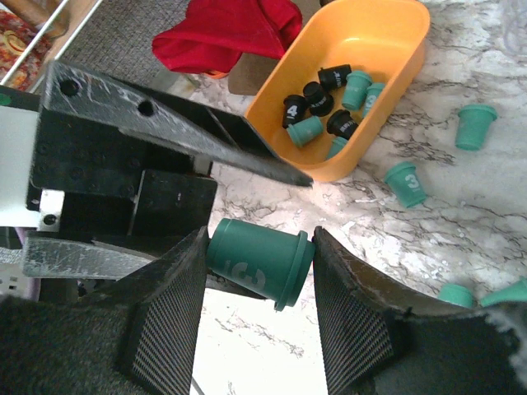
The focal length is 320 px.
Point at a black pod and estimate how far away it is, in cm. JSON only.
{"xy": [321, 102], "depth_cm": 42.9}
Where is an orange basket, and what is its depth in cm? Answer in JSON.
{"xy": [375, 36], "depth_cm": 44.2}
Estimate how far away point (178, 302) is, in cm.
7.2
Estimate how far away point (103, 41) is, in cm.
61.6
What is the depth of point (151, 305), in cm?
6.8
